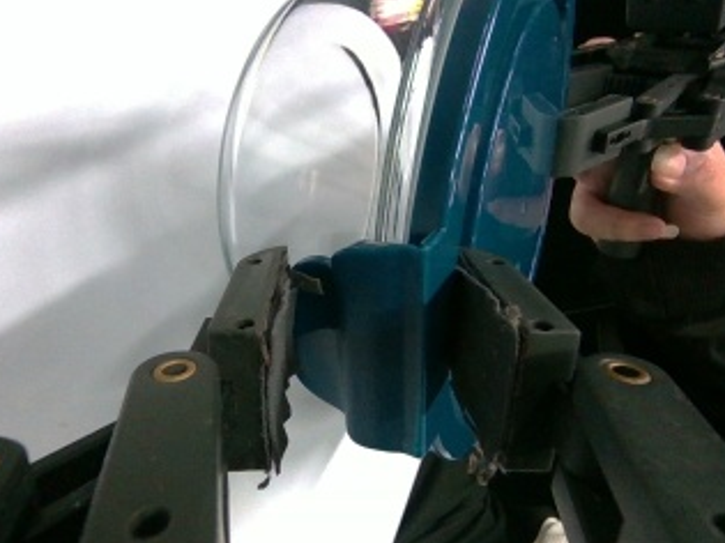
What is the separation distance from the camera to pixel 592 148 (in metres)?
0.201

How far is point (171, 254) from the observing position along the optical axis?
18.6cm

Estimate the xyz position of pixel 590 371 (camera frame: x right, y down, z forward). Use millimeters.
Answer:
(31, 14, 71)

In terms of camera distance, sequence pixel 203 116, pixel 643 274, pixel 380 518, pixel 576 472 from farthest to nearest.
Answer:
pixel 643 274
pixel 203 116
pixel 380 518
pixel 576 472

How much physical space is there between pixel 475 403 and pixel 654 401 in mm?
32

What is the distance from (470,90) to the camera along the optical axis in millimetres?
99

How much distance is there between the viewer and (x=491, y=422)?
0.278 feet

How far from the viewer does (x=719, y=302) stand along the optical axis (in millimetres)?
337

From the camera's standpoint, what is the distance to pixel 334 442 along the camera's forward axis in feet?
0.651

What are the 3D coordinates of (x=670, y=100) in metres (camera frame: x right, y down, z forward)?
(0.125, -0.070, 0.213)

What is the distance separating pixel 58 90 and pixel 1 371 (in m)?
0.113

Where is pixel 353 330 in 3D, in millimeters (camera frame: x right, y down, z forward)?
(-2, 12, 100)

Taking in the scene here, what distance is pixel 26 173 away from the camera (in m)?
0.159

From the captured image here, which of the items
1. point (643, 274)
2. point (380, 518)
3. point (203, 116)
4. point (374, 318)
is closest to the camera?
point (374, 318)

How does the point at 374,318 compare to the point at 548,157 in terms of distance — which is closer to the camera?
the point at 374,318

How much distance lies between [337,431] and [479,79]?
0.149 metres

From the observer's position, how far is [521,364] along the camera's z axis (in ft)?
0.250

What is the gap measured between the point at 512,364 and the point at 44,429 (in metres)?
0.125

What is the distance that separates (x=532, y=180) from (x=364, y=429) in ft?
0.431

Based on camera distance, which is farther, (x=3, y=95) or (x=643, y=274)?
(x=643, y=274)

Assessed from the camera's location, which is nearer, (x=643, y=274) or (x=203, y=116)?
(x=203, y=116)

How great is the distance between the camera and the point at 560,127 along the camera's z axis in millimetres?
188
